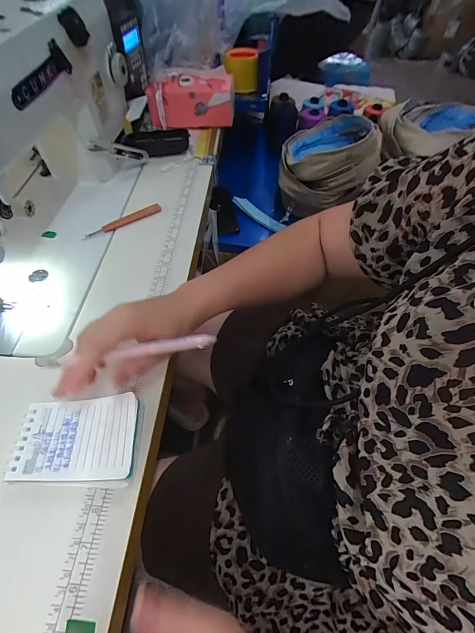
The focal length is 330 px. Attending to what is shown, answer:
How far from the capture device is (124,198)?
0.596 meters

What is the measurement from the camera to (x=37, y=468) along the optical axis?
282 mm

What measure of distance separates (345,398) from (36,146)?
1.921 ft

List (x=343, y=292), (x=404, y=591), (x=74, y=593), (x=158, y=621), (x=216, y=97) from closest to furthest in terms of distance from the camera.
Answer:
(x=158, y=621)
(x=404, y=591)
(x=74, y=593)
(x=343, y=292)
(x=216, y=97)

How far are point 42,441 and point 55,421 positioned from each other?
0.019m

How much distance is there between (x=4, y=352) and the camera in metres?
0.367

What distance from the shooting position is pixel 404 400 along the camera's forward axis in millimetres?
230

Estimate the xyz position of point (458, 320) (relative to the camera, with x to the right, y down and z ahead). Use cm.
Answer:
(14.5, 0.3, 21.5)

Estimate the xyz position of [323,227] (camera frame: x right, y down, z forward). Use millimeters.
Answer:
(106, -109, 403)

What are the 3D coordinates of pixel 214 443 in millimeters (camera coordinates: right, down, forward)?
(-38, 208, 539)

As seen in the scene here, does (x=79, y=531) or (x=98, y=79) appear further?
(x=98, y=79)

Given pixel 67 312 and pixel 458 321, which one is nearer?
pixel 458 321

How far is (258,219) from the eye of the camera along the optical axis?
743 millimetres

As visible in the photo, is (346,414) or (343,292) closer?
(346,414)

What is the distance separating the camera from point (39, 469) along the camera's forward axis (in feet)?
0.923

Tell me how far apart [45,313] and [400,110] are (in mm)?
781

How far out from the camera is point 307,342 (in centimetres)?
37.7

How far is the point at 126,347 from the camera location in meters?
0.286

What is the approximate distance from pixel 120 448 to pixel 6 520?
105 mm

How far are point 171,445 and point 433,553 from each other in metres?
0.840

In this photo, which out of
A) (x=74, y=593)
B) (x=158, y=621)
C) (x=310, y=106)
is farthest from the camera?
(x=310, y=106)

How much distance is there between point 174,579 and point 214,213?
62.5 centimetres

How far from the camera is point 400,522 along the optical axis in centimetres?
21.1
